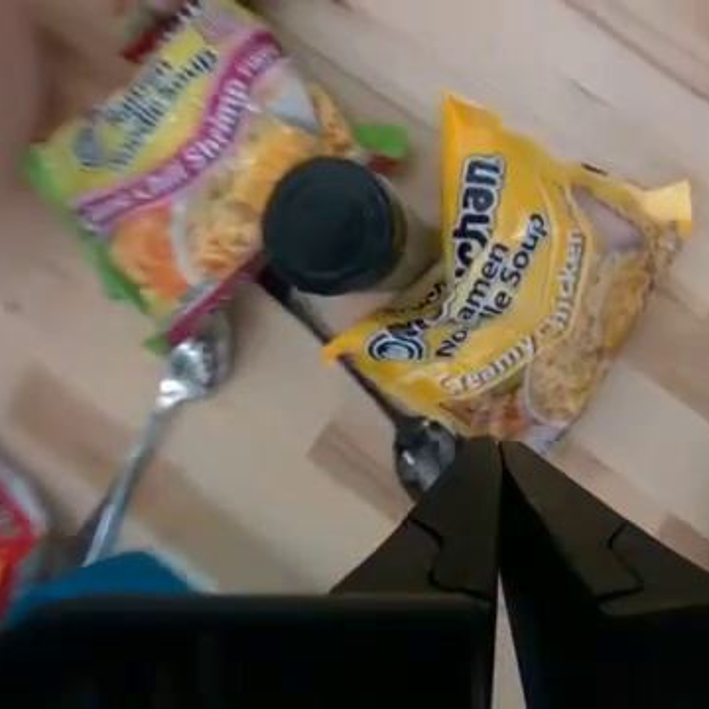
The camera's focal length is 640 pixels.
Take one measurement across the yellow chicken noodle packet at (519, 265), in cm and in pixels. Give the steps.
True span ≈ 11.7 cm
Endpoints: (445, 425), (568, 161)
Span in the image = √((568 − 445)² + (425 − 161)²) = 291 px
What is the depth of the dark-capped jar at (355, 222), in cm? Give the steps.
True span ≈ 4.4 cm
Endpoints: (294, 284), (391, 187)
Span in the image = √((391 − 294)² + (284 − 187)²) = 137 px
Depth = focal length × true span / span in the image = 640 × 4.4 / 137 = 20.6 cm
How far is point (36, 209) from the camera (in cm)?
33.5
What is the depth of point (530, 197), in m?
0.228
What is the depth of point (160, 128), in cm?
26.8
